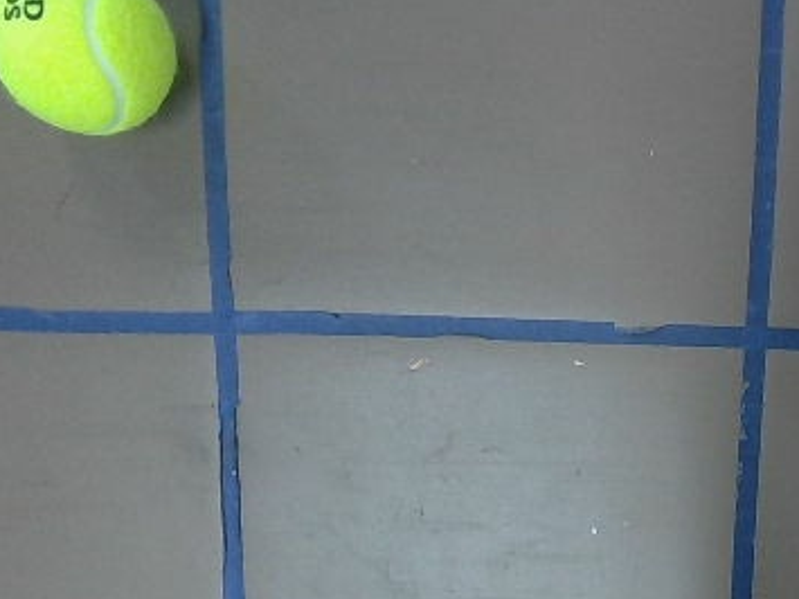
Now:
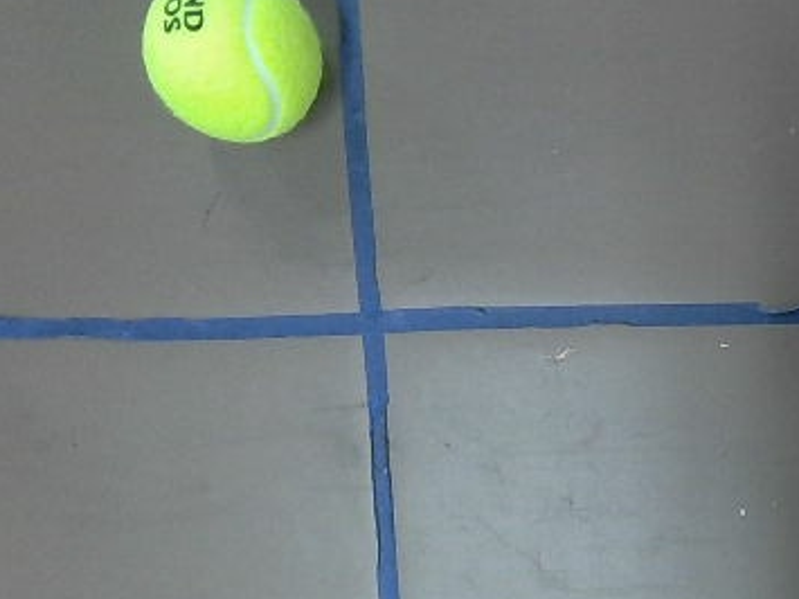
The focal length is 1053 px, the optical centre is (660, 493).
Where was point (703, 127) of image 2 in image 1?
[563, 144]
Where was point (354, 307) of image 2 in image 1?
[207, 306]
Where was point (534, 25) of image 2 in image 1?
[396, 34]
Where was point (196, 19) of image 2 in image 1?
[36, 8]
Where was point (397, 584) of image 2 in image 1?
[242, 588]
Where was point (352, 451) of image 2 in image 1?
[200, 452]
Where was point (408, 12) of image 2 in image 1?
[270, 13]
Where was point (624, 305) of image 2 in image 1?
[480, 317]
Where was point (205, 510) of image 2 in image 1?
[48, 504]
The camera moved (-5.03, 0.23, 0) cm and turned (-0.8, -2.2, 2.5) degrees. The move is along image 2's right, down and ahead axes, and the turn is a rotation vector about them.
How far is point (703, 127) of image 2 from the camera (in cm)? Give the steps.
Match in image 1: (563, 144)
Lens distortion: small
Corrected for the turn = (563, 144) rotated by (0.8, 2.2, -2.5) degrees = (588, 132)
Disparity in x = 588 - 703 = -115 px
Pixels from centre = 588 - 660 = -72 px
Depth = (focal length * move right - pixels from centre * move ahead) / disparity = (1053 * (-5.03) - (-72) * 0) / (-115) = (-5296.59 - 0) / (-115) = -5296.59 / (-115) = 46.1 cm
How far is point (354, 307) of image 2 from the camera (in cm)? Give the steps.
Match in image 1: (207, 306)
Lens distortion: small
Corrected for the turn = (207, 306) rotated by (0.8, 2.2, -2.5) degrees = (245, 313)
Disparity in x = 245 - 354 = -109 px
Pixels from centre = 245 - 660 = -415 px
Depth = (focal length * move right - pixels from centre * move ahead) / disparity = (1053 * (-5.03) - (-415) * 0) / (-109) = (-5296.59 - 0) / (-109) = -5296.59 / (-109) = 48.6 cm
